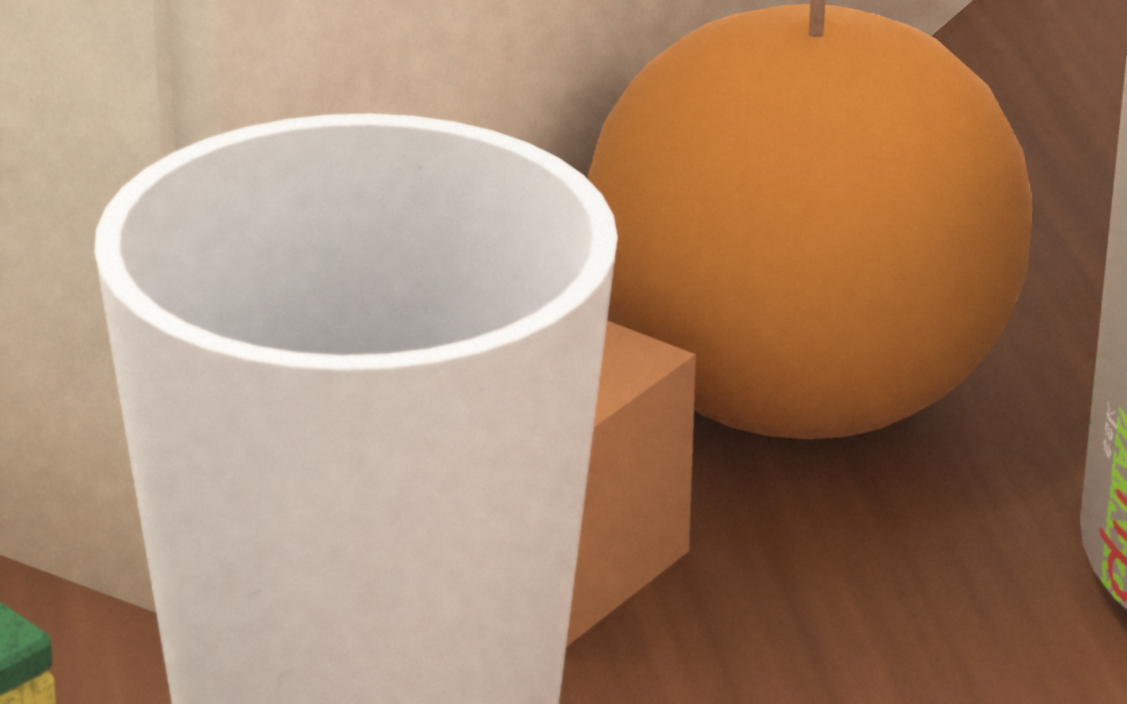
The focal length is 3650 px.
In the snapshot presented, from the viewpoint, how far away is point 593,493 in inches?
22.44

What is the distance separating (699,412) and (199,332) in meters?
0.189

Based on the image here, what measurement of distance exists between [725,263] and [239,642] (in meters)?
0.148

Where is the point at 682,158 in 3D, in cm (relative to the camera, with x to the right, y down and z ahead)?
(1.9, -3.2, 59.6)

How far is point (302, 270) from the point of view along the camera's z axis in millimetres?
502

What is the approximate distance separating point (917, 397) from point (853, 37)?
6.1 cm

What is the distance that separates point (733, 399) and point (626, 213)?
0.036 metres

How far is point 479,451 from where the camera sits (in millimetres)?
453

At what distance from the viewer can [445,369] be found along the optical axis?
0.443 m

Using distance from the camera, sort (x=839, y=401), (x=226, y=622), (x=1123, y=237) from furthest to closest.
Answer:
1. (x=839, y=401)
2. (x=1123, y=237)
3. (x=226, y=622)

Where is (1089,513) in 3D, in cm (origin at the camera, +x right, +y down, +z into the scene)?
(8.5, 2.6, 58.9)

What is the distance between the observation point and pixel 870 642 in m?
0.580

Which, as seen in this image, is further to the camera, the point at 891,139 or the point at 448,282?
the point at 891,139

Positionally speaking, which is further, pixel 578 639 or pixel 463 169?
pixel 578 639

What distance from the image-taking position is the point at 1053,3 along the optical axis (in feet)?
2.569

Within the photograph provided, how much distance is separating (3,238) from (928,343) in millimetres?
152

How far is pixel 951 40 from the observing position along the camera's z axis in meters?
0.767

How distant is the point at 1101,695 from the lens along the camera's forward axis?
0.569 meters

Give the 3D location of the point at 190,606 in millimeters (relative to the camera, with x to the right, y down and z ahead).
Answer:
(-48, 33, 474)

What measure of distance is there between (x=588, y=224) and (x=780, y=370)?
5.13 inches

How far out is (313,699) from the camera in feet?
1.547

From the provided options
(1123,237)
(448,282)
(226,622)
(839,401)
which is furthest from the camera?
(839,401)
